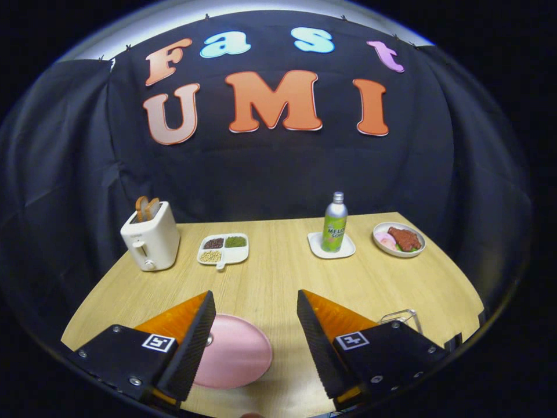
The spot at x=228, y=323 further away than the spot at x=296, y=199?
No
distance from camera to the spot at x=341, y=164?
Approx. 733 mm
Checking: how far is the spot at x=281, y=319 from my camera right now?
Approx. 332 mm
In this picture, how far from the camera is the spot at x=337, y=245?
Approx. 530 mm
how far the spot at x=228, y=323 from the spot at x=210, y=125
Approx. 764 mm
